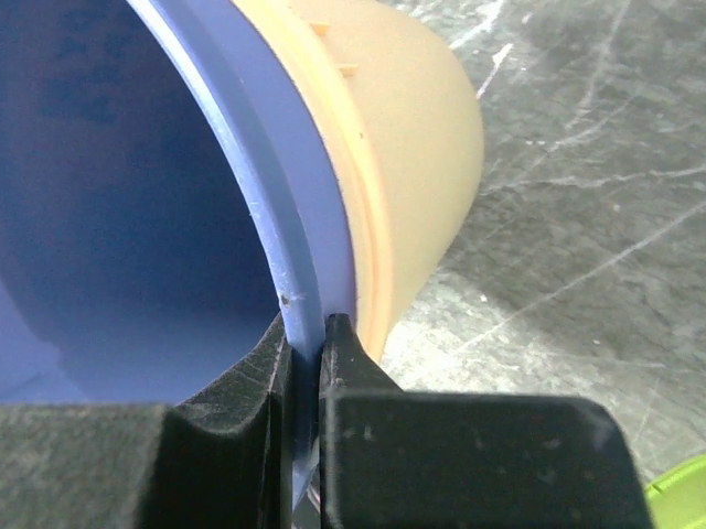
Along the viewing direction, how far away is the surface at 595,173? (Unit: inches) Roughly 15.7 inches
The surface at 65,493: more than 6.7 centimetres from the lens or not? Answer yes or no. No
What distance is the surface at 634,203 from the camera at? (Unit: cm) Roughly 38.1 centimetres
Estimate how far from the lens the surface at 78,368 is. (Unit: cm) Roughly 25.7 centimetres
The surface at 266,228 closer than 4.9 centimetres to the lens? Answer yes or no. No
